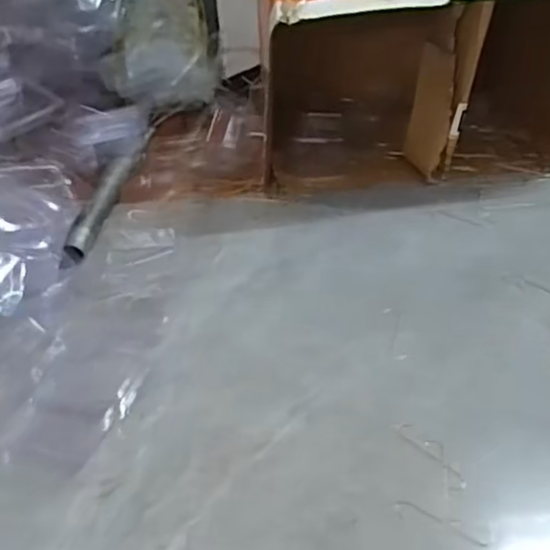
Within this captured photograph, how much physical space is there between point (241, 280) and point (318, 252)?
8.1 cm

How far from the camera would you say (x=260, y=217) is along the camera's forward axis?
2.220 ft

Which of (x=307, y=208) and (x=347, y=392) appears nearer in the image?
(x=347, y=392)

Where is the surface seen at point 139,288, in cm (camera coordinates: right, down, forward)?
(-12.3, 1.2, 60.8)

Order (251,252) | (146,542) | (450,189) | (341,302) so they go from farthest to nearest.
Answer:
(450,189)
(251,252)
(341,302)
(146,542)

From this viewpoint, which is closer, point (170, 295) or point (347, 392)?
point (347, 392)

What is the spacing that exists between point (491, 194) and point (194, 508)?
0.470m

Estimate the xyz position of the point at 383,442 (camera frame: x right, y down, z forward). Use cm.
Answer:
(7.6, 11.8, 45.9)

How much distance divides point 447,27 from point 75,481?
20.84 inches

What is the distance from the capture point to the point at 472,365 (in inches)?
19.98

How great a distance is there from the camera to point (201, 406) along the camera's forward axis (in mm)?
502

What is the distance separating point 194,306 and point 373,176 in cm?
29.6

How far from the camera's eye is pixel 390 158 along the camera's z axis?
78.6cm

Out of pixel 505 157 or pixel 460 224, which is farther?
pixel 505 157

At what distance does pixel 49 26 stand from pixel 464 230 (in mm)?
564

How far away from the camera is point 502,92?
2.793ft

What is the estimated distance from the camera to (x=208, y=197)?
73.1 cm

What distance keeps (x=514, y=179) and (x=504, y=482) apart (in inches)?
16.39

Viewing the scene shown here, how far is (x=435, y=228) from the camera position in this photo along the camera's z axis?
66.3 centimetres

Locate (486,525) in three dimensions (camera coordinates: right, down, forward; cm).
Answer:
(13.5, 16.1, 41.5)

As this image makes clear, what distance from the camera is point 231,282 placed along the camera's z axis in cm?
60.5

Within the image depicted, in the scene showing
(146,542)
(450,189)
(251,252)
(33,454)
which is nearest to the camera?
(146,542)

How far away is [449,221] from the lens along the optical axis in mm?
673
